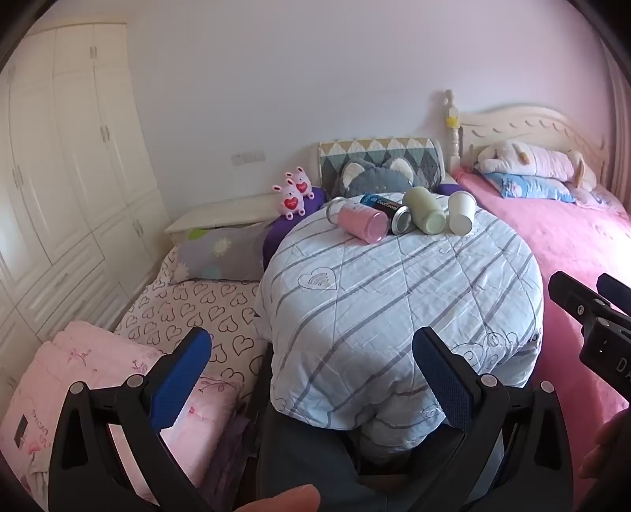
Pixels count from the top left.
[request] Now find how far the grey cushion at <375, 179> is from the dark can at <389, 215>. Give it in cm.
[reply] 70.3
[request] Which one is less deep in the scene, the pale green cup at <425, 210> or the round striped quilt at <394, 284>?
[reply] round striped quilt
[request] Which one is closer to the lens, the white paper cup at <462, 213> or the heart-print bed at <189, 311>, in this image?
[reply] white paper cup
[request] Give me the range from the camera to the grey cushion at <375, 179>. Give it in cm.
[reply] 109.4
[request] how far away is the dark can at <389, 215> from the camera in this shot
Give it in cm.
[reply] 47.2
[request] Tell me the distance between the camera and the pink cup at <362, 223>. Give it in cm.
[reply] 45.1
[request] At what distance from the camera does pixel <445, 288> appear (cm)?
[reply] 33.2
